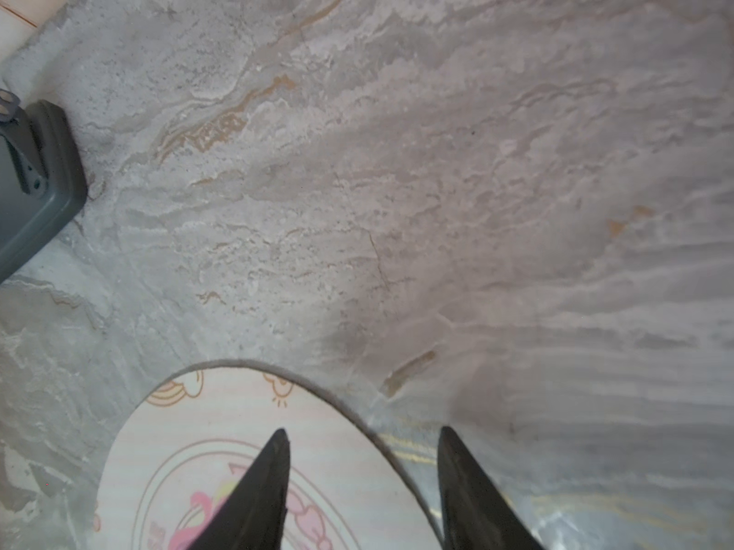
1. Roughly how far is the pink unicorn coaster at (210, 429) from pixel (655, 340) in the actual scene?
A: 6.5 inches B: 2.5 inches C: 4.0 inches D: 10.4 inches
A
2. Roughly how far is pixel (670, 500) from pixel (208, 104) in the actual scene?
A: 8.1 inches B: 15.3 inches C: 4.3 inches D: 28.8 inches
A
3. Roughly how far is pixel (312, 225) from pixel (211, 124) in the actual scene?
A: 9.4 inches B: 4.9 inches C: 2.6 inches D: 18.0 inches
C
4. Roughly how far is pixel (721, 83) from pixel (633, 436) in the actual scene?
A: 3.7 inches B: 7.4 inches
A
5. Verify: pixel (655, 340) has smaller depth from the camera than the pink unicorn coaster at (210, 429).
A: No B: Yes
B
